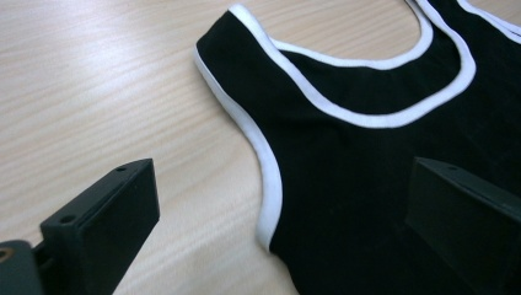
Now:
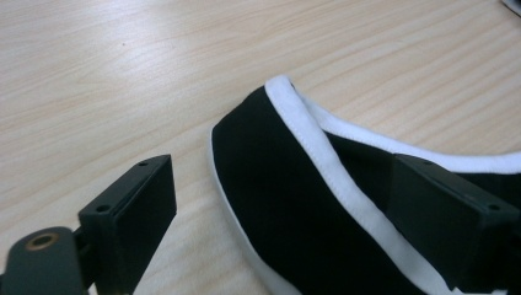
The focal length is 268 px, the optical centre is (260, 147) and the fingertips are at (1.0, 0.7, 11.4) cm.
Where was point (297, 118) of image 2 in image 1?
[259, 33]
